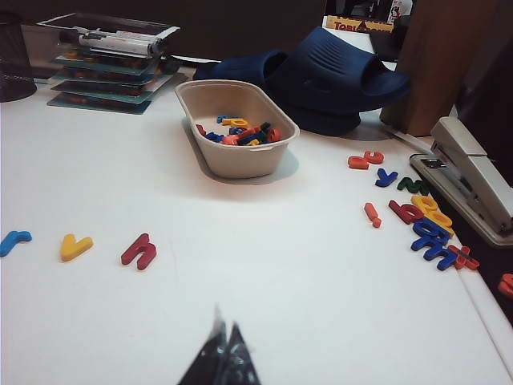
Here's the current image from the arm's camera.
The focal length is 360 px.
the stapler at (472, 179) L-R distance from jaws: 21cm right
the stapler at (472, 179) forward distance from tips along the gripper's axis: 26cm
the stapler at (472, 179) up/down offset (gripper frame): 10cm down
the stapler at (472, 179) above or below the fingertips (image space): above
